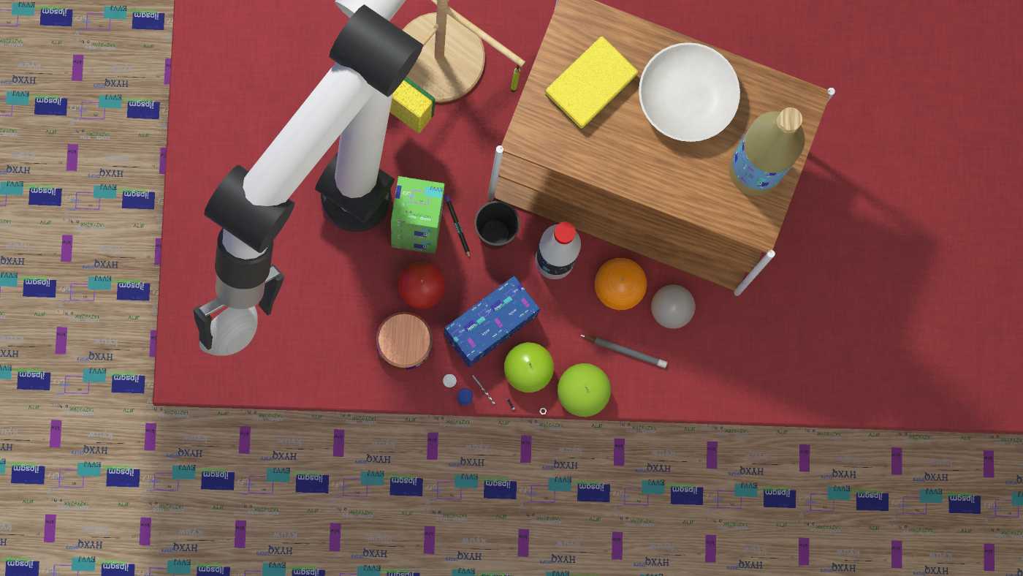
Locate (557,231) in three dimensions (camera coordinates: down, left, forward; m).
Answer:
(-0.081, -0.066, 3.371)

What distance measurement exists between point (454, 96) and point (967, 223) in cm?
81.8

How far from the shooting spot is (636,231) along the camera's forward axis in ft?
11.82

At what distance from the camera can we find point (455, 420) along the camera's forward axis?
4304mm

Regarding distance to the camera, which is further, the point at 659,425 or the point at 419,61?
the point at 659,425

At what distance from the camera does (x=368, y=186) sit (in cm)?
341.8

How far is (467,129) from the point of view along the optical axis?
3.63 metres

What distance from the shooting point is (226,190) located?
3.05 m

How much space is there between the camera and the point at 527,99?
3292 mm

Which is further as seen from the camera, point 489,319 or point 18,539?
point 18,539

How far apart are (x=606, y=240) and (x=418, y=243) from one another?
294 mm

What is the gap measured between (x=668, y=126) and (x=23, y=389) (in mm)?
1545

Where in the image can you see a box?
(416, 214)

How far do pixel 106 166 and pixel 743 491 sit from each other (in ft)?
4.34

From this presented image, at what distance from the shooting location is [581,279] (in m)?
3.60

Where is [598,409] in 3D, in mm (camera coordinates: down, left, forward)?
(182, -131, 3512)

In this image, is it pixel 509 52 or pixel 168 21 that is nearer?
pixel 509 52

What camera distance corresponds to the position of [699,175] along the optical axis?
129.37 inches

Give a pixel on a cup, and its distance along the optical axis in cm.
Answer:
(496, 224), 360.0 cm
